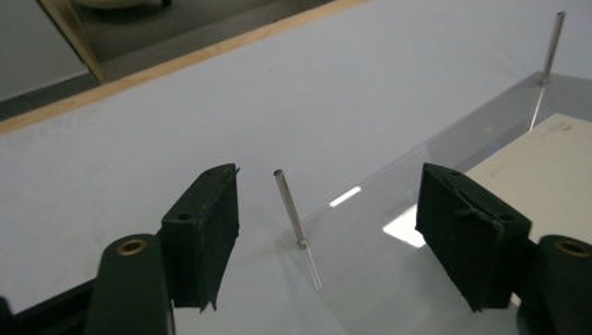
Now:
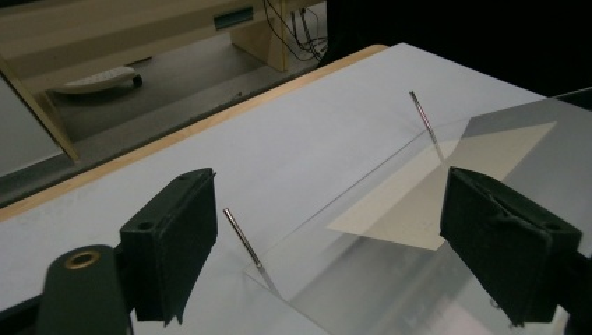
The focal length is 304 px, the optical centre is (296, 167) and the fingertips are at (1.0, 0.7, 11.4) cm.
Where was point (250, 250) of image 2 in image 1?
[295, 222]
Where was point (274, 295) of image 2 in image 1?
[307, 280]
